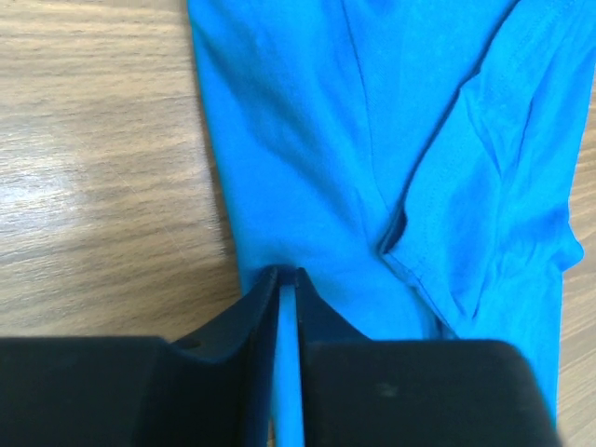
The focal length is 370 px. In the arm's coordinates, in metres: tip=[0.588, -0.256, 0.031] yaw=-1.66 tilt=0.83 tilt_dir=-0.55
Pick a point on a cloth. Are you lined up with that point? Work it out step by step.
Cloth: pixel (396, 139)
Going straight down, the gripper lands at: (283, 272)
Error right in the image: about 0.055 m
Error up in the image: about 0.055 m
Image right, in the arm's axes = (cos(yaw), sin(yaw)) = (cos(-1.66), sin(-1.66)) = (-0.089, -0.996)
Image up, in the arm's axes = (-sin(yaw), cos(yaw)) = (0.996, -0.089)
Move = error right * image right + error up * image up = 0.055 * (-0.089, -0.996) + 0.055 * (0.996, -0.089) = (0.050, -0.060) m
Target = tip + move = (0.588, -0.256) + (0.050, -0.060) = (0.638, -0.316) m
Distance to move = sqrt(0.050^2 + (-0.060)^2) = 0.078 m
Lined up (within 0.02 m)? 0.078 >= 0.02, so no
